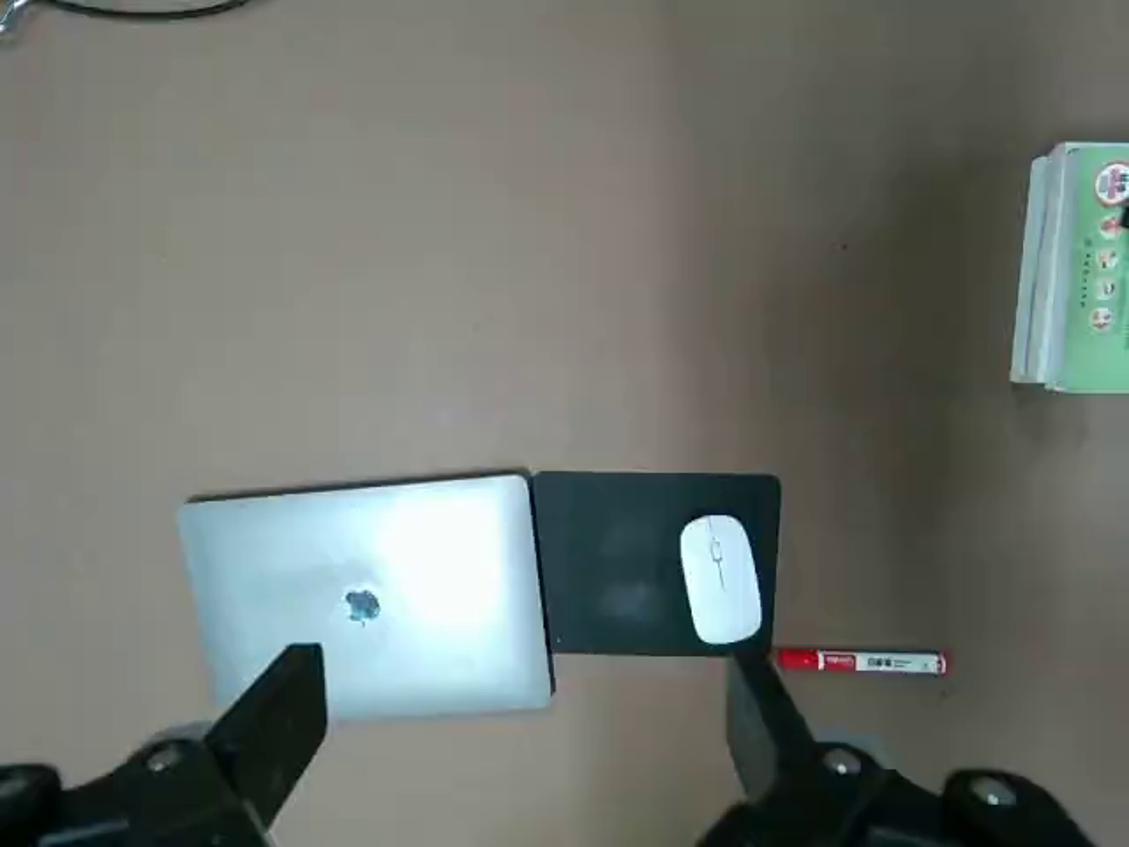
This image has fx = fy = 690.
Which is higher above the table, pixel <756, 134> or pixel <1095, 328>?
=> pixel <1095, 328>
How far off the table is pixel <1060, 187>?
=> 3.8 centimetres
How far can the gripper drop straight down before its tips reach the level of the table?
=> 41.8 centimetres
